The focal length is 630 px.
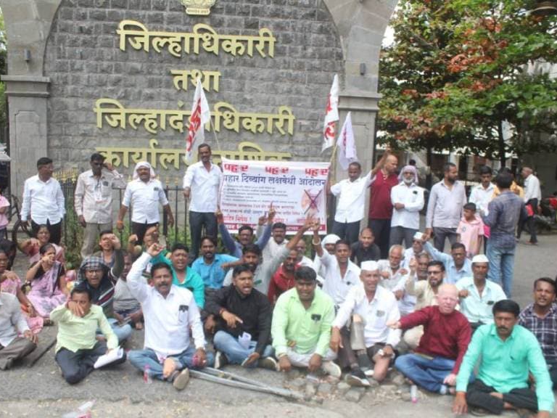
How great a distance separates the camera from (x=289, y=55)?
873cm

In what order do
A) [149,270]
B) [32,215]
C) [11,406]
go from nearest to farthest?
[11,406]
[149,270]
[32,215]

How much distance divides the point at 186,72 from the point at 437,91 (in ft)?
19.0

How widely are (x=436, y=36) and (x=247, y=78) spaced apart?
6.23 m

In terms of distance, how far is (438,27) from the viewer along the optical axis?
13.1 m

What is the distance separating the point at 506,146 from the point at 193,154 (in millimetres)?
7853

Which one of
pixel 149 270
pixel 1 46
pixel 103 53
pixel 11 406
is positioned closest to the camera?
pixel 11 406

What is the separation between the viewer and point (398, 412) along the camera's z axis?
4.25 m

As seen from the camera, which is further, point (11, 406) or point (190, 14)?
point (190, 14)

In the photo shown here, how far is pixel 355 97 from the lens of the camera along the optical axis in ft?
28.6

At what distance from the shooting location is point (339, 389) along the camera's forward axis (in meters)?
4.50

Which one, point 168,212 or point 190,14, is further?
point 190,14

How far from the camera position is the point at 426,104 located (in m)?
12.9

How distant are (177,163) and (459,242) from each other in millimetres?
4250

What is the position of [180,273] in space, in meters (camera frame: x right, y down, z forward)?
(-0.82, 0.55, 5.25)

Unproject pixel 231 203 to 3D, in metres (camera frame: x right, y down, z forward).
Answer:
(-0.48, -0.06, 6.41)

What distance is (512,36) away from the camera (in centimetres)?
939

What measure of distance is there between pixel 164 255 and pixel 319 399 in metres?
2.10

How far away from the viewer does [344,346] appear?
474cm

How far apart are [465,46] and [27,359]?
29.1 ft

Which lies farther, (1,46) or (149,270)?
(1,46)

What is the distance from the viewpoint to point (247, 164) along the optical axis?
6403 millimetres

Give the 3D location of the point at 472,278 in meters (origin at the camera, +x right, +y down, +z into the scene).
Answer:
(1.56, 0.56, 5.10)
